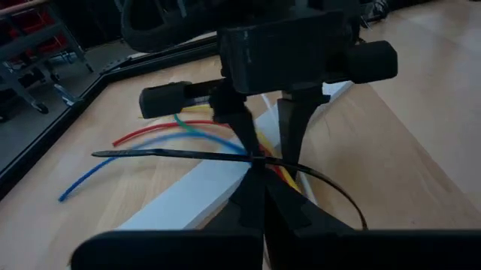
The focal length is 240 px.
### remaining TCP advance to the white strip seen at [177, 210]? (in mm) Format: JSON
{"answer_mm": 79}

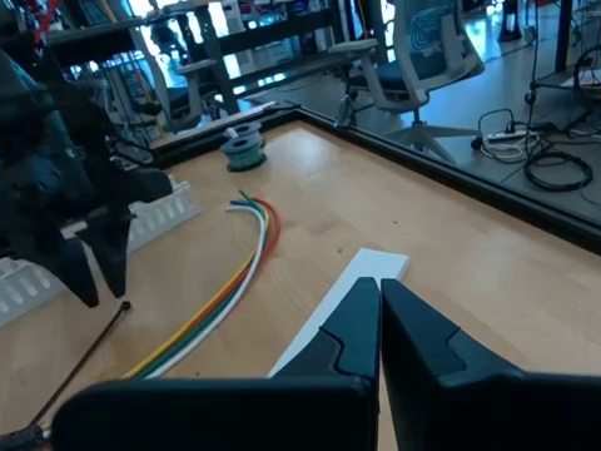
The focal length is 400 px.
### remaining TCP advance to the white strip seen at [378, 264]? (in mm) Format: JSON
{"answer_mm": 246}

